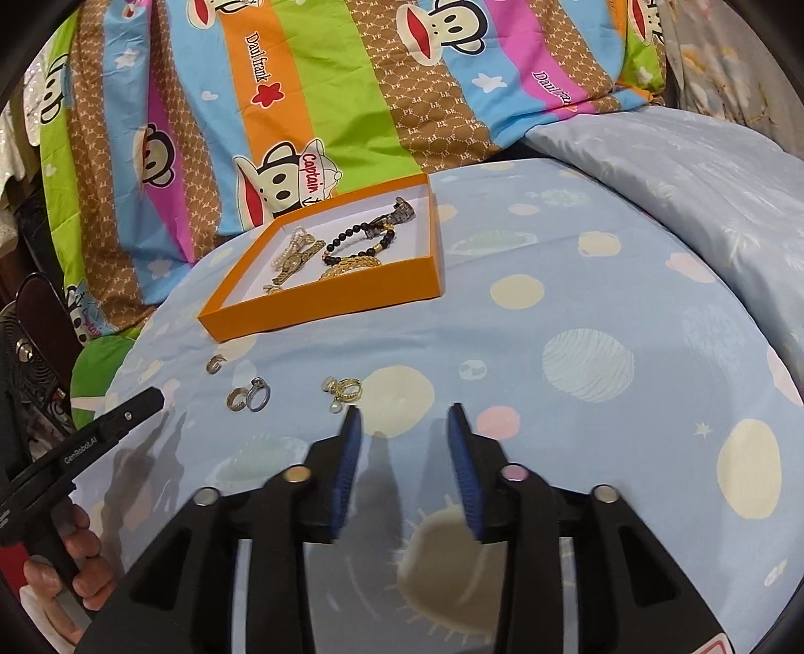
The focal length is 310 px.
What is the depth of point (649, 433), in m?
0.101
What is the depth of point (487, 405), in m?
0.140
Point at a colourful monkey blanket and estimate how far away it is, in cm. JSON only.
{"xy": [312, 91], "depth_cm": 45.1}
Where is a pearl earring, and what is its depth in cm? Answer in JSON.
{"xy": [343, 391], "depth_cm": 17.1}
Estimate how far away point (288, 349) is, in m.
0.213
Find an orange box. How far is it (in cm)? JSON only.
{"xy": [322, 307], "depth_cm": 21.5}
